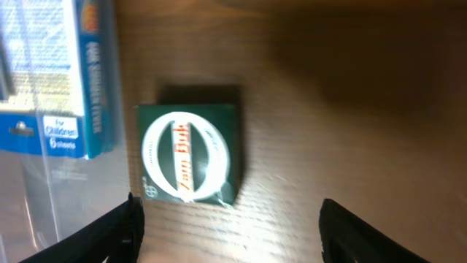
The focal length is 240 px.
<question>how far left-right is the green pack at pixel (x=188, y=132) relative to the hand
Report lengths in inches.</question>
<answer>Left 1.0in</answer>
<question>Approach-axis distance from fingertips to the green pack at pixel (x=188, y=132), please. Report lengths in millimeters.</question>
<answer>55mm</answer>
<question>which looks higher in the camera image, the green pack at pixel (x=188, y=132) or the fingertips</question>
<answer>The green pack at pixel (x=188, y=132)</answer>
